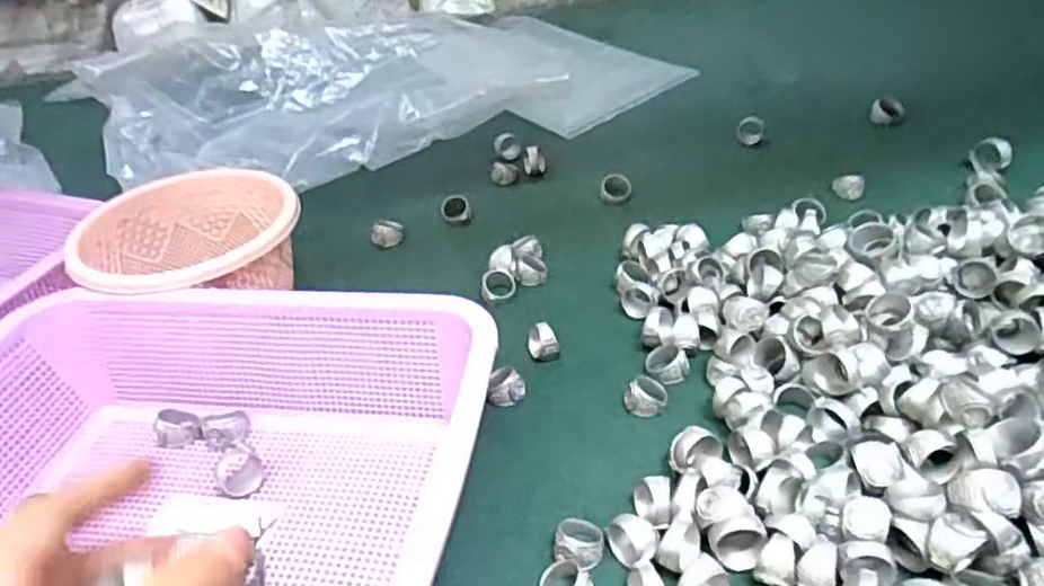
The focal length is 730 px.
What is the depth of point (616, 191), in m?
0.632
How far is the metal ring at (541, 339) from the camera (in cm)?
48.2
